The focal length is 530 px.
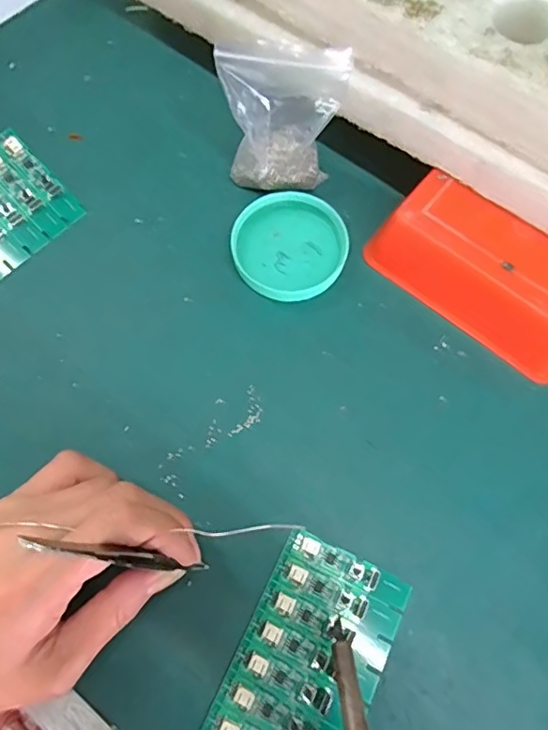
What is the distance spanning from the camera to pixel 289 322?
30.2 cm

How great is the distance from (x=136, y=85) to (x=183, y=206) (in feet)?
0.360

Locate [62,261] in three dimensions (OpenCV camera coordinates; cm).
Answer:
(-12.7, -6.2, 31.7)

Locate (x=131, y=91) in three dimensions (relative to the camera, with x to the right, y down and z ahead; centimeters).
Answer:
(-9.8, -18.8, 36.5)

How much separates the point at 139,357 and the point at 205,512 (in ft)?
0.311

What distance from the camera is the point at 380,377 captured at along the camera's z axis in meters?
0.293

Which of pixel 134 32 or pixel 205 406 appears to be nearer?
pixel 205 406

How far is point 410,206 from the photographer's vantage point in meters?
0.283

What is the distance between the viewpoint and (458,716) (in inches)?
9.42

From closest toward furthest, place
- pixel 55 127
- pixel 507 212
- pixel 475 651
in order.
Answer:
1. pixel 475 651
2. pixel 507 212
3. pixel 55 127

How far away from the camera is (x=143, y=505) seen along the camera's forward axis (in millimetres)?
219

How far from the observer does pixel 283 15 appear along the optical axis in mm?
284

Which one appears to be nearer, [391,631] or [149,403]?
[391,631]

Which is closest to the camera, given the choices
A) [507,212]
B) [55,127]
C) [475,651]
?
[475,651]

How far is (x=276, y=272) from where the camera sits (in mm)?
313

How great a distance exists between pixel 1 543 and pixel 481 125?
28.0 centimetres

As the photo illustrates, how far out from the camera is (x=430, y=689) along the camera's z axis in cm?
24.4

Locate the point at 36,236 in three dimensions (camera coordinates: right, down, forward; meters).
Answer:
(-0.142, -0.076, 0.316)

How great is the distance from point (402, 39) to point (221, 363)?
18.3cm

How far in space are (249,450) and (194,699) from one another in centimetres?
11.6

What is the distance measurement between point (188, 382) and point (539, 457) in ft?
0.631

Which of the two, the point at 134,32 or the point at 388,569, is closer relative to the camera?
the point at 388,569

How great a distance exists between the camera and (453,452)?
0.279 metres
